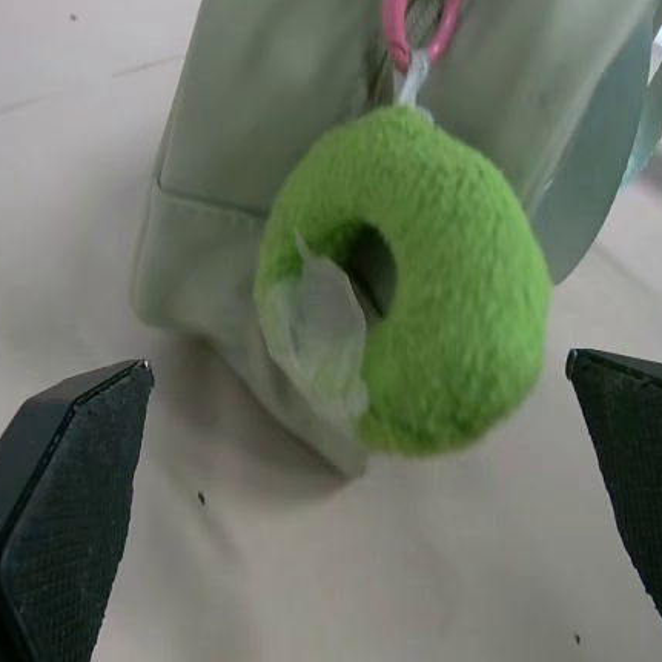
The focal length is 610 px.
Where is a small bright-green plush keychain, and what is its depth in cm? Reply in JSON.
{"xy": [417, 380], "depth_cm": 9.0}
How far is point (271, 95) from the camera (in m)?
0.12
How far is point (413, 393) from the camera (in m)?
0.09
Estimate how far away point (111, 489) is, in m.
0.08
